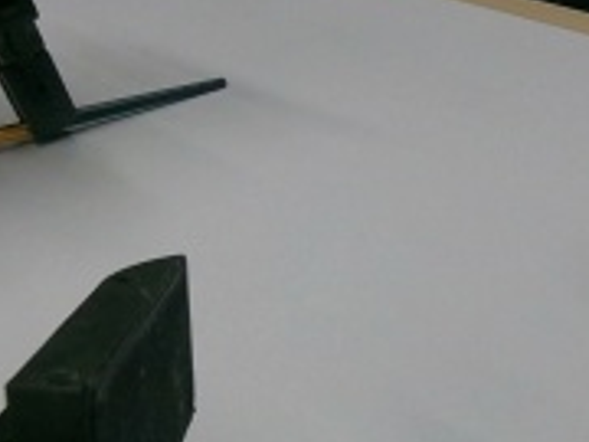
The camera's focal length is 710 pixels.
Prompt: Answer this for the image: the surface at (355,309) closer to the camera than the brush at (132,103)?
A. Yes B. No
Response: A

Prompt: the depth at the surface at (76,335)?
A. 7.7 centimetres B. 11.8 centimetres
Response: A

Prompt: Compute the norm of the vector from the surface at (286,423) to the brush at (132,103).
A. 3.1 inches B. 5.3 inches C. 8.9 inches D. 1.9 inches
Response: C

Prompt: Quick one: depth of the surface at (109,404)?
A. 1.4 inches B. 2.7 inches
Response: B

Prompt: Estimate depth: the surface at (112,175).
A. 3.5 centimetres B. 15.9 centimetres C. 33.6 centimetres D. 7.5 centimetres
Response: C

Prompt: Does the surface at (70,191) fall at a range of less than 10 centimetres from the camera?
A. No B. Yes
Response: A

